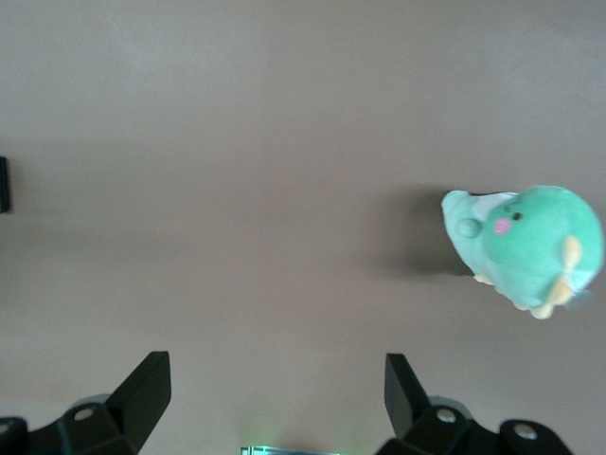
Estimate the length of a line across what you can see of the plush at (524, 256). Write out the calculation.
Real size: about 12.0 cm
Edge pixels: (521, 192), (527, 310)
Apparent size = sqrt((527 - 521)^2 + (310 - 192)^2) = 118 px
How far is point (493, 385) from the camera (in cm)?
58.9
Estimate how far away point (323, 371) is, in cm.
59.7
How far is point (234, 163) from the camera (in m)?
0.499
